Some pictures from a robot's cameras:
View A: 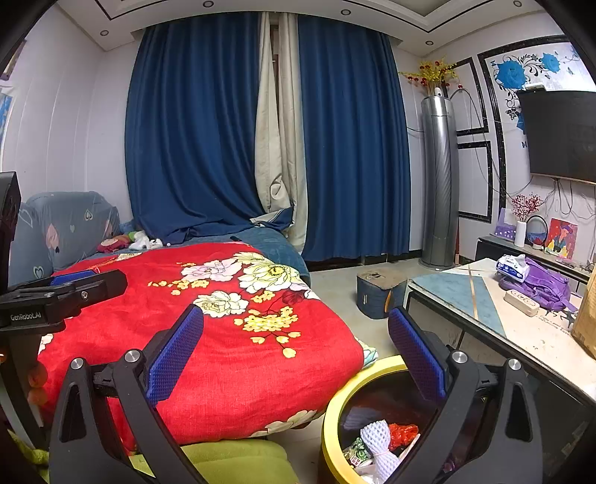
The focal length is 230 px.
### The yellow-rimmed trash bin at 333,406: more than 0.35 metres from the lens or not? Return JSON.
{"answer": false}

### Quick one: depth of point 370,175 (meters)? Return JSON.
{"answer_m": 2.00}

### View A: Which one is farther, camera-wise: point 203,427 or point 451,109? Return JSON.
{"answer": "point 451,109"}

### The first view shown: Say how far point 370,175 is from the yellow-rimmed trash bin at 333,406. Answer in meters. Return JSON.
{"answer_m": 2.07}

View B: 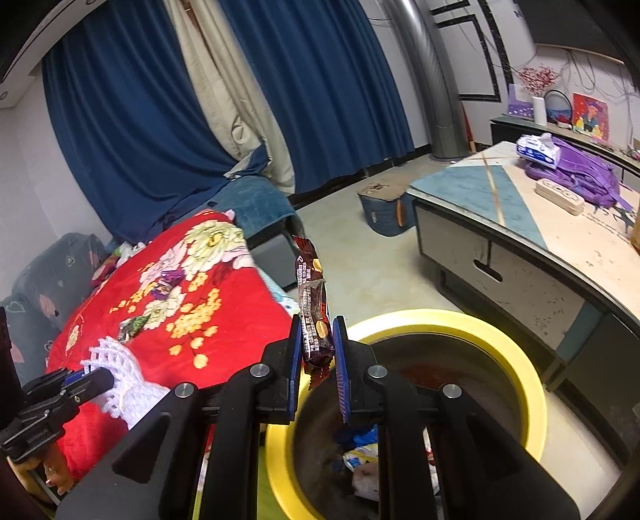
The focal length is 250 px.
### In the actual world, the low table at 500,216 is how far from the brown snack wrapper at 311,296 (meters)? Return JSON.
{"answer_m": 0.55}

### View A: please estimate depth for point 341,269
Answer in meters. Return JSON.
{"answer_m": 2.16}

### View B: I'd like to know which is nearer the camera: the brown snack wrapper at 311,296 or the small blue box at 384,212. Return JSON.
{"answer": "brown snack wrapper"}

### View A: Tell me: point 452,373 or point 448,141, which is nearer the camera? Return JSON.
{"answer": "point 452,373"}

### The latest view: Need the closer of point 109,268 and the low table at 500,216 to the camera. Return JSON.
{"answer": "low table at 500,216"}

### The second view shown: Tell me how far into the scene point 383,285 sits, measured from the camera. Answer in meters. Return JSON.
{"answer_m": 1.03}

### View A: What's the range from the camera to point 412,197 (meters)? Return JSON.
{"answer_m": 2.16}

